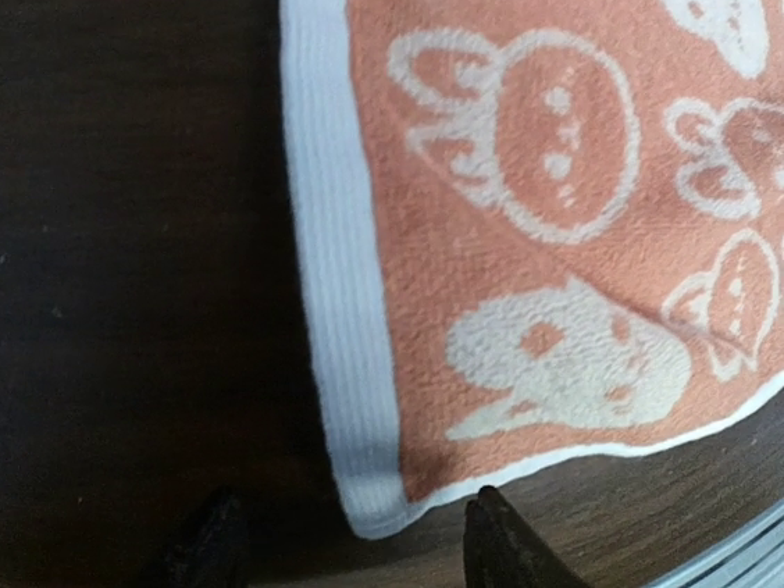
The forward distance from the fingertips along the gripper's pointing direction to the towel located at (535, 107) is 3.9 cm.
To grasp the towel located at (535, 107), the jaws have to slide right.
